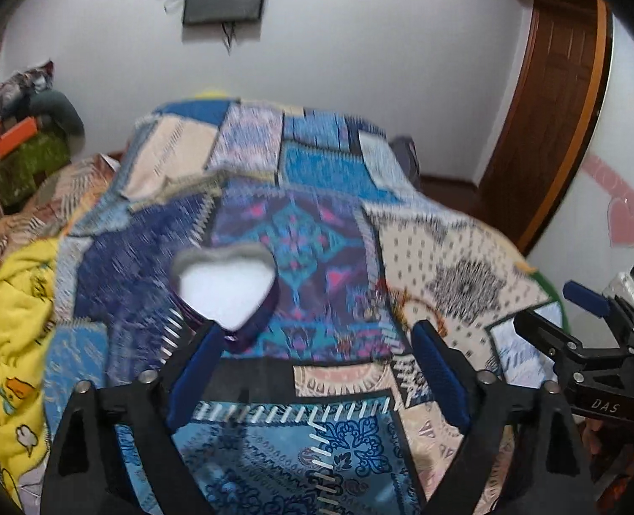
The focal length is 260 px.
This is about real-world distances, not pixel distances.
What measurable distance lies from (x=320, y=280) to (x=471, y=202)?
6.620ft

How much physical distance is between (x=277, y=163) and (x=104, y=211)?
1.259 ft

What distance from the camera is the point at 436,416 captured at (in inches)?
6.51

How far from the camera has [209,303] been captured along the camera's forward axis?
0.193 m

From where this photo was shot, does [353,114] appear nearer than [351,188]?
No

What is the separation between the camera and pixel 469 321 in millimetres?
244

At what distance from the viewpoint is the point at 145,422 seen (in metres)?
0.050

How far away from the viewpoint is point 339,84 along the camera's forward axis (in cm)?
121.2

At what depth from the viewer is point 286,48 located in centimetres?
101.0

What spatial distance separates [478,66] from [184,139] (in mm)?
1889

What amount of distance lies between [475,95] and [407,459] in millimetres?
2073

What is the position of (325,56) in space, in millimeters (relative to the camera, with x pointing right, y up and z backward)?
(43, 1068, -1076)

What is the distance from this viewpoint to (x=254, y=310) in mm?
190

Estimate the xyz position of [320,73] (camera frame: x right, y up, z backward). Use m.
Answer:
(0.019, 0.996, -1.148)

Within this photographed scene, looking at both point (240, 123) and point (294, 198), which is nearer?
point (294, 198)

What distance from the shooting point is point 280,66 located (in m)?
1.080

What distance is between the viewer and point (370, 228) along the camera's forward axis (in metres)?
0.321

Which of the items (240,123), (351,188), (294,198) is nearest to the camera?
(294,198)

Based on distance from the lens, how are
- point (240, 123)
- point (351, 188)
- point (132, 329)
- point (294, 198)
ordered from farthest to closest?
point (240, 123) → point (351, 188) → point (294, 198) → point (132, 329)

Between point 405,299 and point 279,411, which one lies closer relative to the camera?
point 279,411

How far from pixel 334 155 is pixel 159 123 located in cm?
46.3

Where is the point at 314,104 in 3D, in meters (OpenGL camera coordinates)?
(-0.016, 0.861, -1.282)

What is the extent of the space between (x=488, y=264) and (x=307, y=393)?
271 millimetres
